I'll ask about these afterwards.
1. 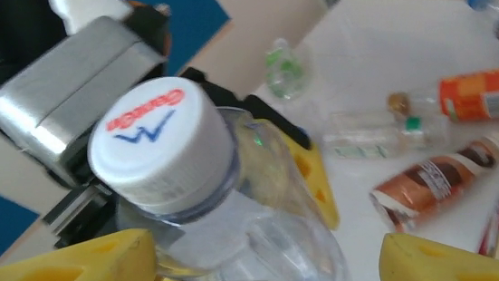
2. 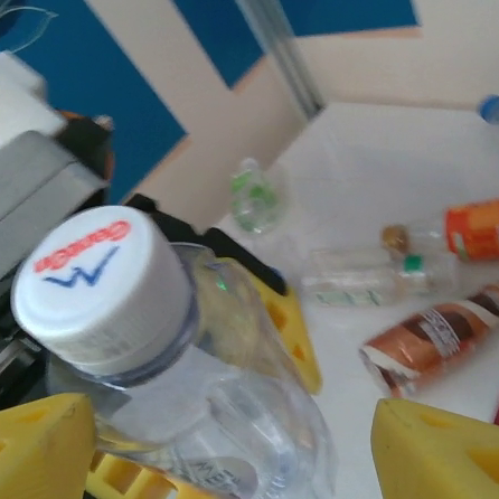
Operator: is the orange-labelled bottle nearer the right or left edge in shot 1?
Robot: Right.
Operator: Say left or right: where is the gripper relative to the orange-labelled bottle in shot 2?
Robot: Left.
